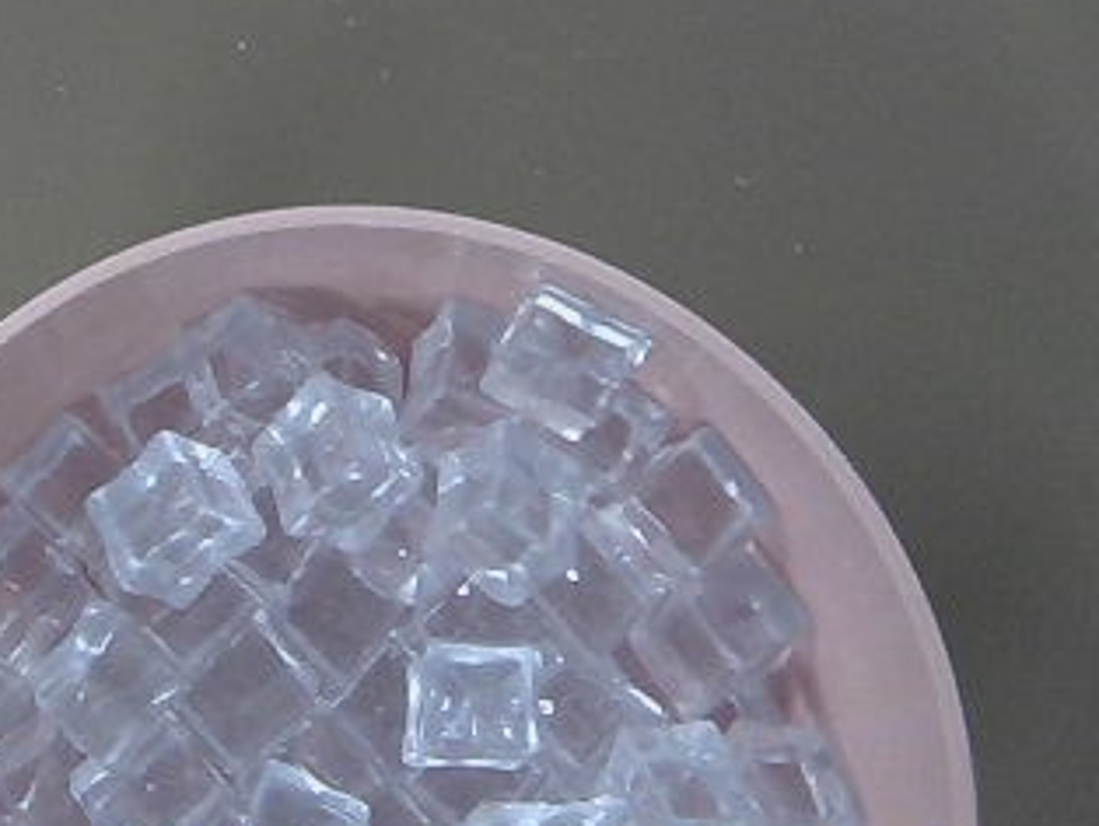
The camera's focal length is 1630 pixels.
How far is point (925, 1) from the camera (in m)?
0.36
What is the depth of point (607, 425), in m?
0.29
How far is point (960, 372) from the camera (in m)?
0.35
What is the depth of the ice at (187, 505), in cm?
29.4
